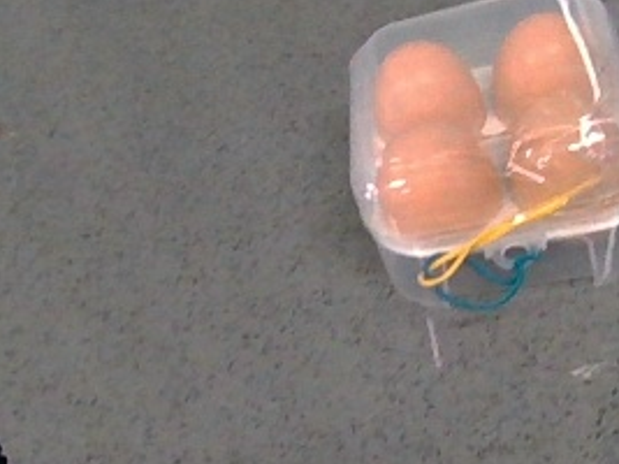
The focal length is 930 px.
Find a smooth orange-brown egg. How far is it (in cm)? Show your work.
Position in the image: (425, 82)
Edges: (376, 92), (475, 84)
Span in pixels = sqrt((475 - 376)**2 + (92 - 84)**2) = 99 px
True span ~ 3.6 cm
Depth = focal length * true span / span in pixels = 930 * 3.6 / 99 = 33.8 cm
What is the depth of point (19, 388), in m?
0.37
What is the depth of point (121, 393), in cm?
35.4
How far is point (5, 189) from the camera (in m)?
0.47
